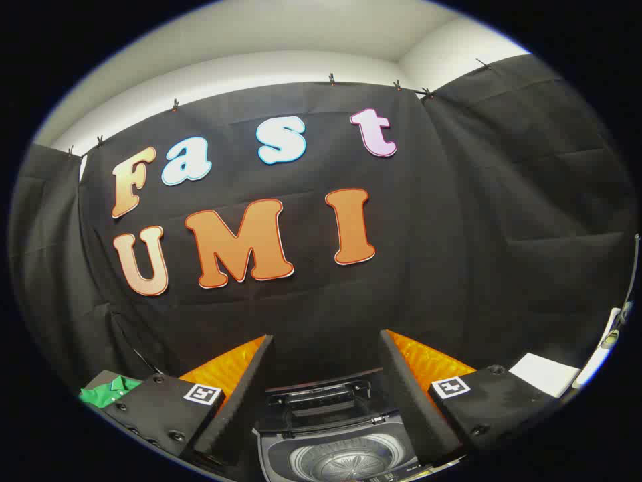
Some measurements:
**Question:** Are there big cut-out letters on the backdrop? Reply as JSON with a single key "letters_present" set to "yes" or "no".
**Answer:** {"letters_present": "yes"}

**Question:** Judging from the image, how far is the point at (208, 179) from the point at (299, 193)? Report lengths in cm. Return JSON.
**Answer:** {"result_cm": 39.0}

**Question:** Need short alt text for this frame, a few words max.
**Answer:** Gripper view facing a lettered dark backdrop

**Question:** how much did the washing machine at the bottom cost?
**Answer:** I can't tell its price from the photo.

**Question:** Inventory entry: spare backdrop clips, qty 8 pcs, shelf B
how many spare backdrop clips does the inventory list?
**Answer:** The inventory lists 8 pcs of spare backdrop clips.

